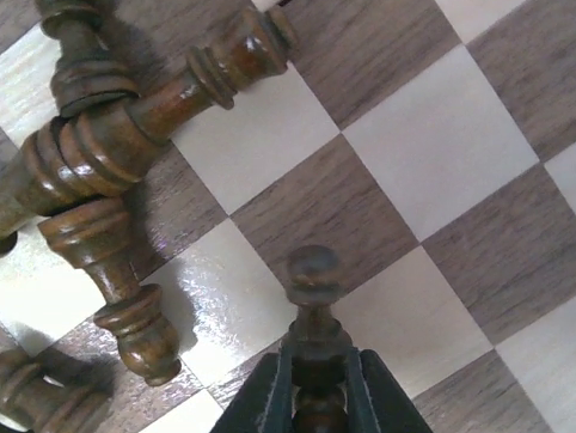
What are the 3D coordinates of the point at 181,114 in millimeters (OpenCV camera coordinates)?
(-20, -19, 90)

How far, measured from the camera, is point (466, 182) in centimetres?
9.9

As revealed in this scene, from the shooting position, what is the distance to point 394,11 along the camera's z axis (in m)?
0.094

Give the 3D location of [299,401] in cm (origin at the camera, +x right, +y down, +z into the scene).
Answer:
(0.2, 3.5, 8.9)

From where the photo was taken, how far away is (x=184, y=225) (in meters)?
0.106

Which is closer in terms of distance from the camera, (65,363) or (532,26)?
(532,26)

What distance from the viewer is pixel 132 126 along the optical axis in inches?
3.47

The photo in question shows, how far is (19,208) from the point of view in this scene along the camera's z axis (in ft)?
0.311

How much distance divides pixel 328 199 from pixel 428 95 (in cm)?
3.0

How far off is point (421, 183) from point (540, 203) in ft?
0.086

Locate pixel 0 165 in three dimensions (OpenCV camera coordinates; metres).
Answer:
(-0.065, -0.012, 0.108)

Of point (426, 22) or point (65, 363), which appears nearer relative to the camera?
point (426, 22)

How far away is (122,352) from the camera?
0.099m

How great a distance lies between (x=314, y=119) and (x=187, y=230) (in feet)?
0.123

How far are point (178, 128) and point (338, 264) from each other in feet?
0.138

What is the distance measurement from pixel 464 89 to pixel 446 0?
0.018 m

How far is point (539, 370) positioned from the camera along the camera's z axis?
0.105m

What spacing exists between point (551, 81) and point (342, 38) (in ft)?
0.144

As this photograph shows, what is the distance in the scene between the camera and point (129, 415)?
116 millimetres

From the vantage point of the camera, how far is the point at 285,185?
10.2 cm
